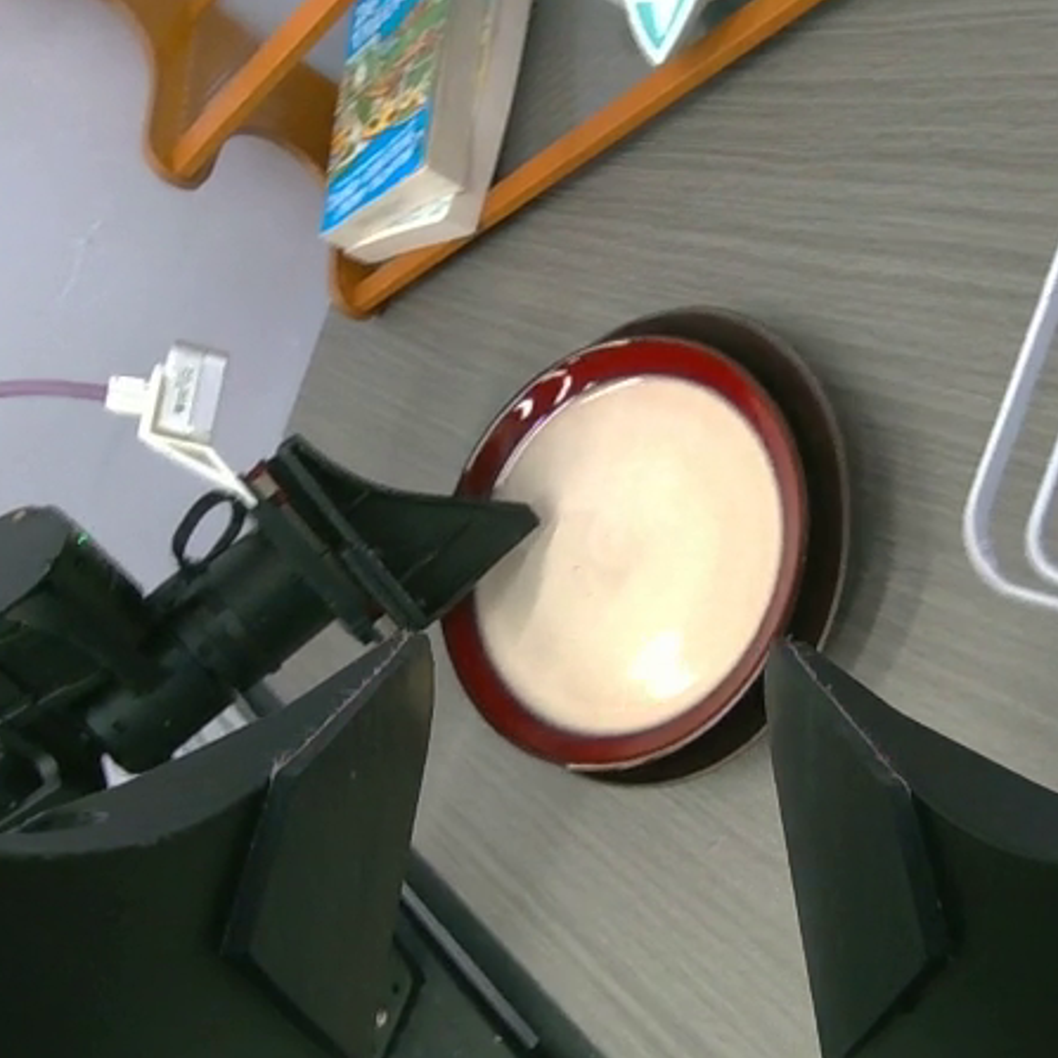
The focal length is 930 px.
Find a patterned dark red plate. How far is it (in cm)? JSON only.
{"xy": [621, 630], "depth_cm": 42.9}
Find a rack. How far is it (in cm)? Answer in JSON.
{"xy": [200, 43], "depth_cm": 60.2}
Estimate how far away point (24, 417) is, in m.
0.633
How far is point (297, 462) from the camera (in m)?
0.382
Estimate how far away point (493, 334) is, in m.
0.580
